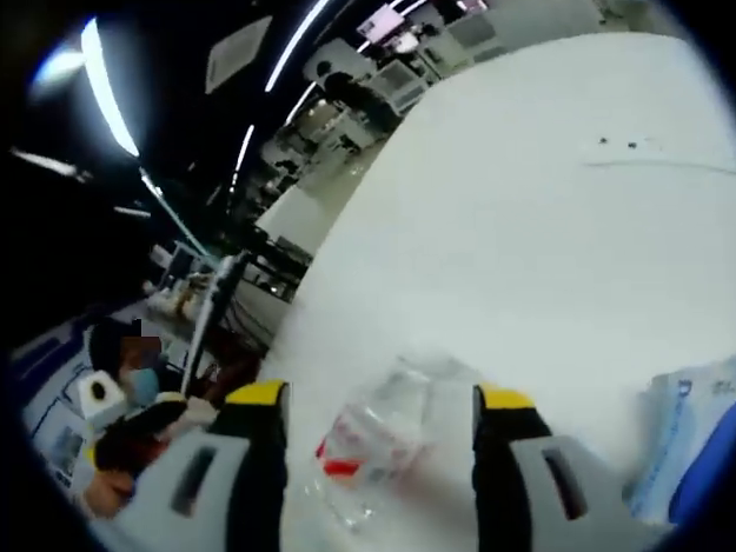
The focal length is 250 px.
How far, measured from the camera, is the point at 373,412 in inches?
5.08

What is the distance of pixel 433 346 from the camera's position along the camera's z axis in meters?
0.19

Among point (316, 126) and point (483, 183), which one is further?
point (316, 126)

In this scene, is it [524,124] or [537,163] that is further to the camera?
[524,124]

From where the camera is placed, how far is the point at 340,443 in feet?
0.42

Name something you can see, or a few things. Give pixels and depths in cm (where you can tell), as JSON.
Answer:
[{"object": "packet", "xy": [697, 439]}, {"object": "bottle", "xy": [375, 445], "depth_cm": 11.6}]

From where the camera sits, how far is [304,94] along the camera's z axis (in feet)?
13.86

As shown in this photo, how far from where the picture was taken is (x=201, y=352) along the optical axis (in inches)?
13.02

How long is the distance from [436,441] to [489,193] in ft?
0.76

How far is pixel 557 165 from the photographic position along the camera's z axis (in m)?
0.17

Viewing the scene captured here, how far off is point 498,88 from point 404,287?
43.6cm

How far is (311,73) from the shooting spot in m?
3.89

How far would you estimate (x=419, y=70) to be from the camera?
6.345 ft

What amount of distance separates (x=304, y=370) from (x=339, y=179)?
404.0 cm

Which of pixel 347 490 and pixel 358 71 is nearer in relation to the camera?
pixel 347 490

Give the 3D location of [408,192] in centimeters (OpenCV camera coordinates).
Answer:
(5.9, -12.5, 35.1)

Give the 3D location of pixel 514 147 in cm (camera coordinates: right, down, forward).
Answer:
(17.0, -15.3, 22.6)

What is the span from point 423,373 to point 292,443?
0.20 metres
